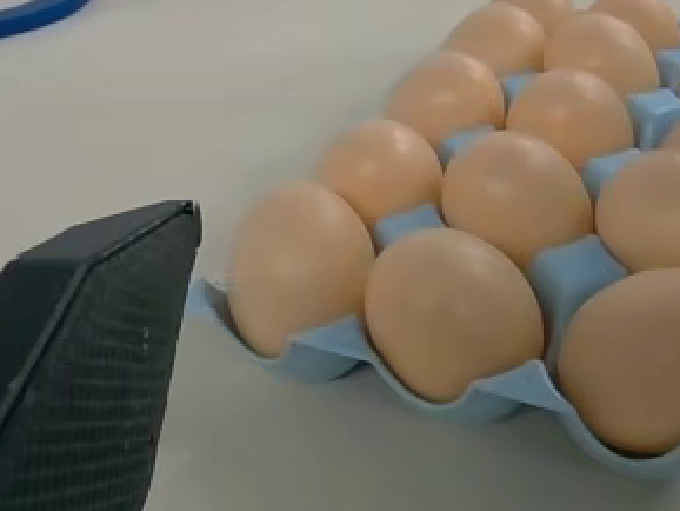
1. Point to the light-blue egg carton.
x=314, y=354
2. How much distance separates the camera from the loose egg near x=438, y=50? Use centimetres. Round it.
Not visible
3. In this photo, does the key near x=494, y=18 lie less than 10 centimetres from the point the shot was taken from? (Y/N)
Not in view
